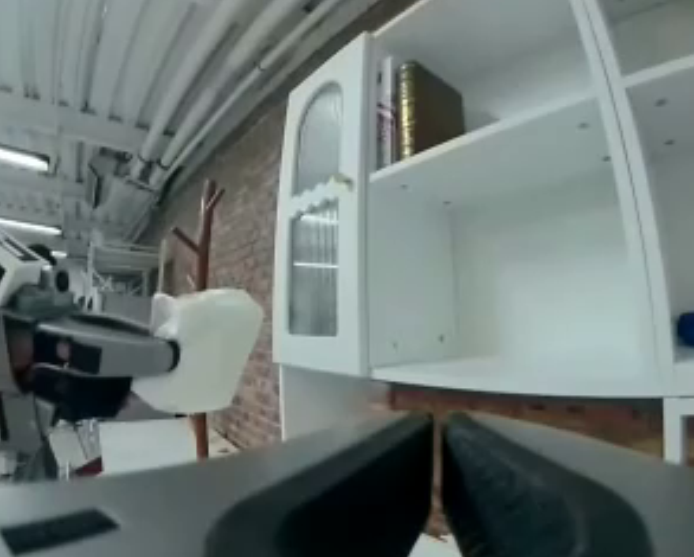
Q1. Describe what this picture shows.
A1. A gripper's dark fingers point toward a white cabinet with a few books on its upper shelf, with a brick wall, a wooden coat stand and some robotic equipment to the left.

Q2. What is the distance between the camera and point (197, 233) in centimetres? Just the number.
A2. 256

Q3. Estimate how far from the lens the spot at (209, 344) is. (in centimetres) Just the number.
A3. 28

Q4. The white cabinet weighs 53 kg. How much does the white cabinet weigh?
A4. 53 kg

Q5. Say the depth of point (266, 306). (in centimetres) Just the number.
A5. 156

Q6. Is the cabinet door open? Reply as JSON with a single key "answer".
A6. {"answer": "yes"}

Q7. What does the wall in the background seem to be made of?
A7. Red-brown brick

